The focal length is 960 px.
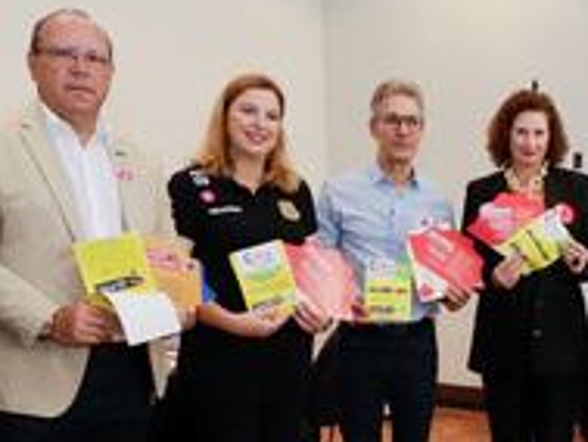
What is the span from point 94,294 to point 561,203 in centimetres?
147

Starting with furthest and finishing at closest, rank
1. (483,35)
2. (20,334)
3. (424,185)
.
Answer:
(483,35) > (424,185) > (20,334)

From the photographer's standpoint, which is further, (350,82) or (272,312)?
(350,82)

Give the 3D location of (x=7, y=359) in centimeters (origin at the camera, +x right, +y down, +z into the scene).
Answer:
(-62, 33, 240)

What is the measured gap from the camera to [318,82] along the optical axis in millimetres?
6999

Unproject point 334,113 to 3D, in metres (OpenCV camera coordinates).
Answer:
(0.33, -0.74, 7.01)

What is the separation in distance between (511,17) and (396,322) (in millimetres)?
3647

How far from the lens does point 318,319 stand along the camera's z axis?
2839 mm

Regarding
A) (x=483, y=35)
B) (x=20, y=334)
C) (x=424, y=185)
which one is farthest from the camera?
(x=483, y=35)

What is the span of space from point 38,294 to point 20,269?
0.28ft

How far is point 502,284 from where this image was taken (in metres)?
3.04

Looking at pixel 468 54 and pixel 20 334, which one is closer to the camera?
pixel 20 334

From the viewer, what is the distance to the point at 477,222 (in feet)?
9.88

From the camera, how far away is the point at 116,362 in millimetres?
2497

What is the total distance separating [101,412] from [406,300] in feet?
3.28

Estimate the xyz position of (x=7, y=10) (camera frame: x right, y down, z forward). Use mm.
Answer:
(-1282, -974, 5240)

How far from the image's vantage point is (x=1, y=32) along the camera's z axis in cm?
521

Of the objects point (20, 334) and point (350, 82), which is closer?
point (20, 334)

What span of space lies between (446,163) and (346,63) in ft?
3.36

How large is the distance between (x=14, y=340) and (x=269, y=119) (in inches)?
35.0

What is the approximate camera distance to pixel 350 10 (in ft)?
22.6

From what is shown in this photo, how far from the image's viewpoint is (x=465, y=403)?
6.28m

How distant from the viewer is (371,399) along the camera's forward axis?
3.14m
